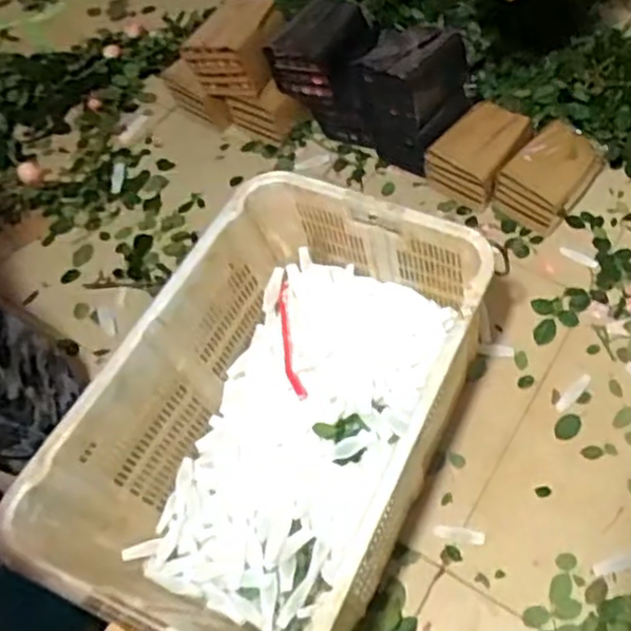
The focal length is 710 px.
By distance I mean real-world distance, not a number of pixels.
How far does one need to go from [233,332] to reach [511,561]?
64.3 cm

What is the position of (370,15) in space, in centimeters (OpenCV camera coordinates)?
(13.4, -72.8, 165.2)

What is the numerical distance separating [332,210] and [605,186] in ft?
2.255

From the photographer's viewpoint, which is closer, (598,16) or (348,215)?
(348,215)

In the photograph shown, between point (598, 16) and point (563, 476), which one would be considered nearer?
point (563, 476)

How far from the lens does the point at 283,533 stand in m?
1.302

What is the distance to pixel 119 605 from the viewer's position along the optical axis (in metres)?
1.024

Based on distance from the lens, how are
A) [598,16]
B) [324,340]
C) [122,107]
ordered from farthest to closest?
[122,107] → [598,16] → [324,340]

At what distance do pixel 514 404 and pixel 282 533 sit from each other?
469mm

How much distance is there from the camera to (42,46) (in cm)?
231.4

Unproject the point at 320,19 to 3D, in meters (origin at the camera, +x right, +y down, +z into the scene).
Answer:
(0.015, -0.693, 1.621)

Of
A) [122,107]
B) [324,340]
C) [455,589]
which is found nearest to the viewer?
[455,589]

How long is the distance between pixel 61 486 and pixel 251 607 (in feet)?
1.164

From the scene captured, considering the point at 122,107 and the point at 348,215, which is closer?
the point at 348,215

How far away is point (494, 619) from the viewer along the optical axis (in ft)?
3.951

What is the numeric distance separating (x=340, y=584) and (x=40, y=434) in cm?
63.9

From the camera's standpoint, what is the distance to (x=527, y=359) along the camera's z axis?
1403 mm

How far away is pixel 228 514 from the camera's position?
134.7 cm

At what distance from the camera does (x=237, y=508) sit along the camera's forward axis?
134.2 cm

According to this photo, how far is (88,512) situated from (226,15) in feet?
3.759

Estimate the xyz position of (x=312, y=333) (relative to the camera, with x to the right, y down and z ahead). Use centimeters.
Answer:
(0.9, 2.6, 137.6)

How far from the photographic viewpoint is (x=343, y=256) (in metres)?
1.409

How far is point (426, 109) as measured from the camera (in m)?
1.600
